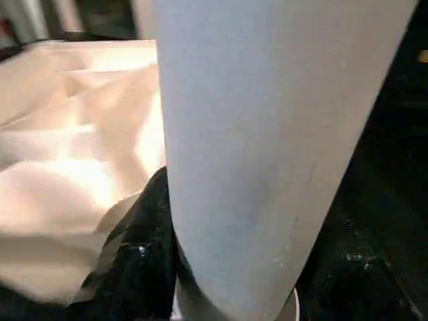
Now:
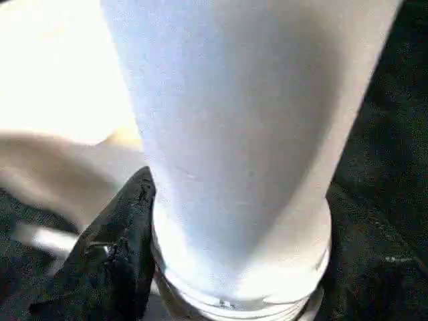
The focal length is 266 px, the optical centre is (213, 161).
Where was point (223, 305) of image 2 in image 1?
out of view
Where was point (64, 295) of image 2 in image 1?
on the gripper
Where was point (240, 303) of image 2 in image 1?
out of view
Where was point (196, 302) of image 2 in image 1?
out of view
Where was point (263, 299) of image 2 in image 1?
out of view
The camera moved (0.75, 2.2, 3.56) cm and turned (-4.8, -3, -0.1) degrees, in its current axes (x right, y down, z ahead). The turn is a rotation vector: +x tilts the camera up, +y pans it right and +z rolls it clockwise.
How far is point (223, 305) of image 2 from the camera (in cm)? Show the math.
Match in image 1: out of view, so can't triangulate
Estimated depth ≈ 7.2 cm
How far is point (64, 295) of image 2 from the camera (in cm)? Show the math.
Match in image 1: it moves with the camera, so can't triangulate
Estimated depth ≈ 5.2 cm
